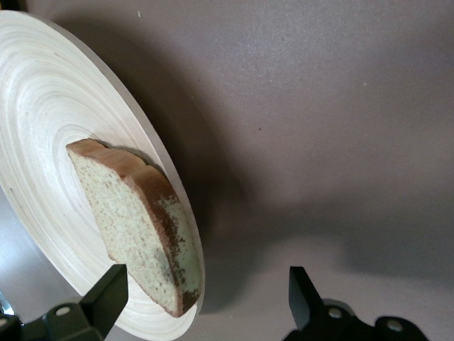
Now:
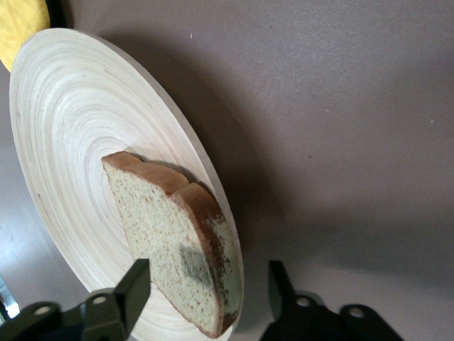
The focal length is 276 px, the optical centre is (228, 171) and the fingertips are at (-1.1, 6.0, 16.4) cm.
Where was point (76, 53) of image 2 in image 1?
[24, 37]
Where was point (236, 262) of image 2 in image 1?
[192, 241]
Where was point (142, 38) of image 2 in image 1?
[94, 20]
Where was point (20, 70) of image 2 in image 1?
out of view
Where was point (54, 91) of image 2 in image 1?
[12, 80]
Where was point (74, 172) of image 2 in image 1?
[44, 164]
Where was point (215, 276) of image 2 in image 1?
[169, 255]
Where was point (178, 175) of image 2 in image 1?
[135, 158]
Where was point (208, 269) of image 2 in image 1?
[162, 249]
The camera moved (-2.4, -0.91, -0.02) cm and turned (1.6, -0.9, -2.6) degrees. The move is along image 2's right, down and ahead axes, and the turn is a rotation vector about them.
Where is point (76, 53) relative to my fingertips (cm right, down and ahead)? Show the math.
In image 1: (24, 37)
Lens distortion: small
Without the rotation = (24, 37) rotated by (-1.6, 0.9, 2.6) degrees = (39, 39)
Disparity in x = 39 - 76 = -37 px
Pixels from centre = 39 - 228 = -189 px
Depth = (focal length * move right - pixels from centre * move ahead) / disparity = (276 * (-2.4) - (-189) * (-0.02)) / (-37) = (-662.4 - 3.78) / (-37) = -666.18 / (-37) = 18.0 cm
Right of the camera ≈ -10.1 cm
Down from the camera ≈ -7.8 cm
Offset = (right, down, depth) - fingertips = (-10.1, -7.8, 18.0) - (-1.1, 6.0, 16.4) = (-9.0, -13.8, 1.6) cm
Is that point where the fingertips would close? no
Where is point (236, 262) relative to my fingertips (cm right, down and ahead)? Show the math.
In image 1: (192, 241)
Lens distortion: small
Without the rotation = (192, 241) rotated by (-1.6, 0.9, 2.6) degrees = (193, 247)
Disparity in x = 193 - 236 = -43 px
Pixels from centre = 193 - 228 = -35 px
Depth = (focal length * move right - pixels from centre * move ahead) / disparity = (276 * (-2.4) - (-35) * (-0.02)) / (-43) = (-662.4 - 0.7) / (-43) = -663.1 / (-43) = 15.4 cm
Right of the camera = (x - centre x) * depth / focal length = (236 - 228) * 15.4 / 276 = 0.4 cm
Down from the camera = (y - centre y) * depth / focal length = (262 - 171) * 15.4 / 276 = 5.1 cm
Offset = (right, down, depth) - fingertips = (0.4, 5.1, 15.4) - (-1.1, 6.0, 16.4) = (1.5, -0.9, -1.0) cm
Is that point where the fingertips would close? yes
